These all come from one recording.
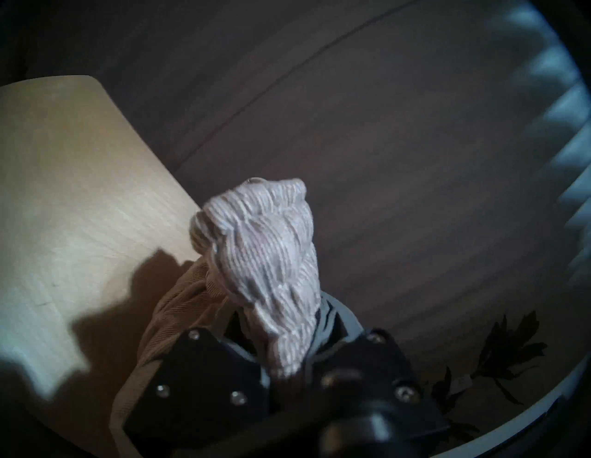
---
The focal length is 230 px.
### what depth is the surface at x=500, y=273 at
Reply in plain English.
Its depth is about 97.4cm.

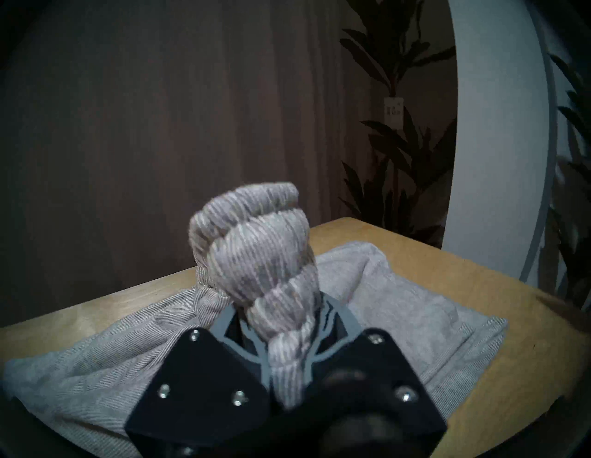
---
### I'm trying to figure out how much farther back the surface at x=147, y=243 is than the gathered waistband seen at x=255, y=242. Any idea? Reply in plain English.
Looks like 67.2cm.

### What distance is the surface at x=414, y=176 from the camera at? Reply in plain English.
It's roughly 88.1cm from the lens.

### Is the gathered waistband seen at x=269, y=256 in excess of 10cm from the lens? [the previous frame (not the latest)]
nope

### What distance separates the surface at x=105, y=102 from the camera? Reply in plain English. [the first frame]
Roughly 26.7cm from the viewpoint.

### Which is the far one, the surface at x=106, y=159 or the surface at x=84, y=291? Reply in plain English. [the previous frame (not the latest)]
The surface at x=106, y=159, by depth.

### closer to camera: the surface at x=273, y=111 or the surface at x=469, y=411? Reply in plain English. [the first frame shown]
The nearer one is the surface at x=273, y=111.

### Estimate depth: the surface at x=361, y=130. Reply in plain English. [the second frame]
Roughly 111.6cm.

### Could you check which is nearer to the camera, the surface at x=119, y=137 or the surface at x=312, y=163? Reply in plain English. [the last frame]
The surface at x=119, y=137 is nearer.

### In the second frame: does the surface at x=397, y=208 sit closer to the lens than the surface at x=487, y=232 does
nope

